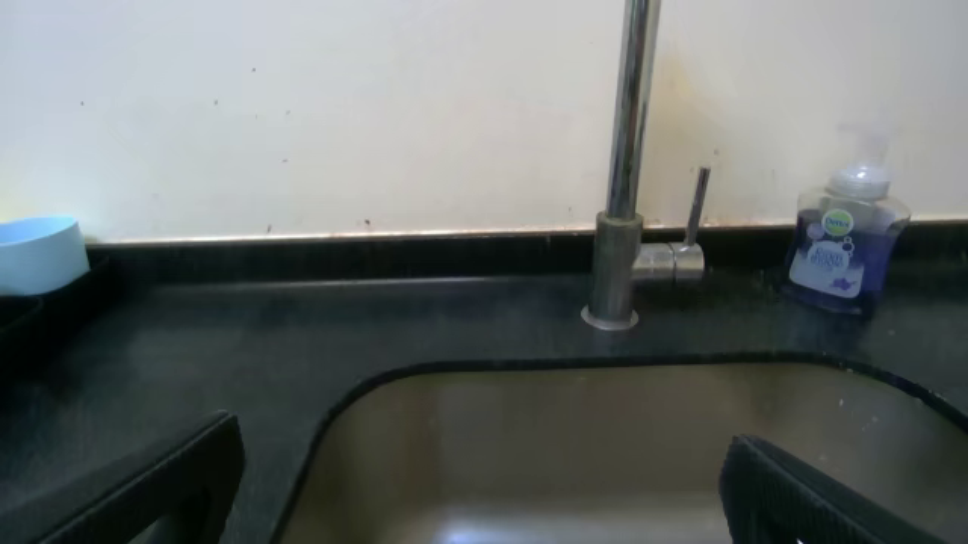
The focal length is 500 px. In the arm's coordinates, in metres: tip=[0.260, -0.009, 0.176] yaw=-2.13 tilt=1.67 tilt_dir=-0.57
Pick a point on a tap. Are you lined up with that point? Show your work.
Tap: at (623, 166)
Where the gripper would land, going straight down: below the image
Offset right in the image ~ 0.076 m
Offset up in the image ~ 0.265 m
Image right, in the arm's axes = (cos(yaw), sin(yaw)) = (cos(-2.13), sin(-2.13)) = (-0.531, -0.848)
Image up, in the arm's axes = (-sin(yaw), cos(yaw)) = (0.848, -0.531)
Move = offset right * image right + offset up * image up = 0.076 * (-0.531, -0.848) + 0.265 * (0.848, -0.531) = (0.184, -0.205) m
Goal = tip + move = (0.260, -0.009) + (0.184, -0.205) = (0.444, -0.214) m
Length of the move = sqrt(0.184**2 + (-0.205)**2) = 0.275 m
Lined up (within 0.02 m)? 0.275 >= 0.02, so no
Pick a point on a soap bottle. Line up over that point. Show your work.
Soap bottle: at (844, 241)
Where the gripper would land, going straight down: below the image
Offset right in the image ~ 0.244 m
Offset up in the image ~ 0.275 m
Image right, in the arm's axes = (cos(yaw), sin(yaw)) = (cos(-2.13), sin(-2.13)) = (-0.531, -0.848)
Image up, in the arm's axes = (-sin(yaw), cos(yaw)) = (0.848, -0.531)
Move = offset right * image right + offset up * image up = 0.244 * (-0.531, -0.848) + 0.275 * (0.848, -0.531) = (0.104, -0.353) m
Goal = tip + move = (0.260, -0.009) + (0.104, -0.353) = (0.364, -0.362) m
Length of the move = sqrt(0.104**2 + (-0.353)**2) = 0.368 m
Lined up before the move (within 0.02 m)? 0.368 >= 0.02, so no
